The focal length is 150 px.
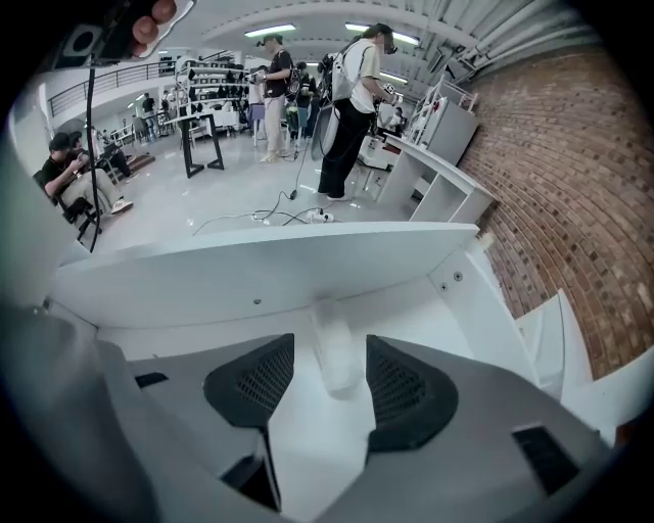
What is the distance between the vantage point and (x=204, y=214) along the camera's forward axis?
109.7cm

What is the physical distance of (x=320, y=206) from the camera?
1439 millimetres

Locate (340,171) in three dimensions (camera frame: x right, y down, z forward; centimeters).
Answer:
(10.9, -79.7, 127.7)

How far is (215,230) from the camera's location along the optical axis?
3.320ft

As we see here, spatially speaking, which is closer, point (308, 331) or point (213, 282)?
point (213, 282)

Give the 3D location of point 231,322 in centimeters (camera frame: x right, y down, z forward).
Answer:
(-10.9, 7.0, 14.9)

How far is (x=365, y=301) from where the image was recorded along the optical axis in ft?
0.646

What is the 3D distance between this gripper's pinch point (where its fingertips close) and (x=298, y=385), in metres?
0.078

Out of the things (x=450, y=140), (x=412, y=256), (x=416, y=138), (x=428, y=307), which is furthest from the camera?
(x=416, y=138)

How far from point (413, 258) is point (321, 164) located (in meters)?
2.546

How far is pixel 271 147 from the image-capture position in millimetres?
1886

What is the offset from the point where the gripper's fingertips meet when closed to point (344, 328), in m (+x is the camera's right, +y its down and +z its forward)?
(0.024, 0.018, 0.044)

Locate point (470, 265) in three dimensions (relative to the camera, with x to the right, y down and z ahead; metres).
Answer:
(0.204, 0.008, 0.176)

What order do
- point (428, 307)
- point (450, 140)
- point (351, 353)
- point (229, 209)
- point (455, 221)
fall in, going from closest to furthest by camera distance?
point (351, 353)
point (428, 307)
point (455, 221)
point (229, 209)
point (450, 140)

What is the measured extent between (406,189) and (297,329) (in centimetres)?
197.3

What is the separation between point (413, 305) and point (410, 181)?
1850mm

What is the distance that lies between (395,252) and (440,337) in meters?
0.157

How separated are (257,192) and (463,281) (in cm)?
170.3

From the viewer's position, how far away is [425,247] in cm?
15.2

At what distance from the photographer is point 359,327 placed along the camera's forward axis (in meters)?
0.174

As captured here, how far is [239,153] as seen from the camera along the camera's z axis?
2.104 metres

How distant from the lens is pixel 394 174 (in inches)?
57.23

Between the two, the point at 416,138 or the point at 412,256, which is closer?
the point at 412,256

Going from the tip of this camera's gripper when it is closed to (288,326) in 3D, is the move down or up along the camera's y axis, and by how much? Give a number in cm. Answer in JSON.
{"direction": "down", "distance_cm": 2.2}

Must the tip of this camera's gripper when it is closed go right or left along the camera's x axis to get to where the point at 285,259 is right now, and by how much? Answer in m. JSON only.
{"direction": "left", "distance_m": 0.021}

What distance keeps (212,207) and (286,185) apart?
2.686ft
